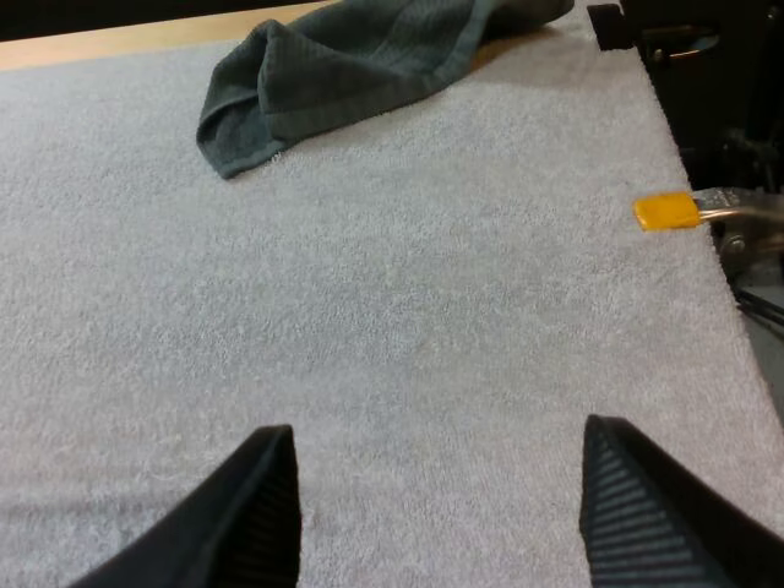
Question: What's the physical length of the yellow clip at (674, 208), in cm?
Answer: 3.6

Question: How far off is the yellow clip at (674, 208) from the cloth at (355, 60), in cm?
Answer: 24.6

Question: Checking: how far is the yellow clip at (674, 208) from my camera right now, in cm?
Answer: 45.0

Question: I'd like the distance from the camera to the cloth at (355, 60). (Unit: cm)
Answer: 53.9

